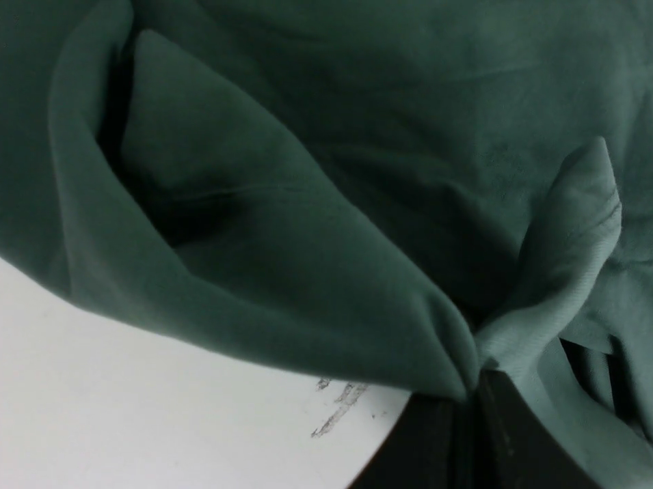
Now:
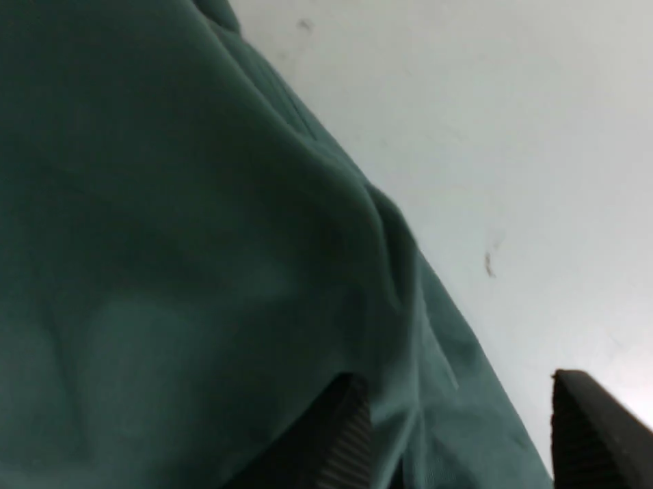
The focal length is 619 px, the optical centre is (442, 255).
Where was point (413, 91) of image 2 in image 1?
out of view
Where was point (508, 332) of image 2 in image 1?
out of view
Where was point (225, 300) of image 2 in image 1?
[644, 221]
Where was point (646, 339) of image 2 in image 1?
out of view
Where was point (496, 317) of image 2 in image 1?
out of view
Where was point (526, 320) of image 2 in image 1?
out of view
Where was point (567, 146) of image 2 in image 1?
out of view
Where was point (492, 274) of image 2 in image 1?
out of view
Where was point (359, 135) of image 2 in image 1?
out of view
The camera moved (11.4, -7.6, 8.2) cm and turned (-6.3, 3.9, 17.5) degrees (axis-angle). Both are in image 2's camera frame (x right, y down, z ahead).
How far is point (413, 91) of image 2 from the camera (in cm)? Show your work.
In image 1: out of view, so can't triangulate
Depth by eye ~ 19.4 cm
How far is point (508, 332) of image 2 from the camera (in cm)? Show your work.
In image 1: out of view, so can't triangulate
Depth by eye ~ 21.7 cm
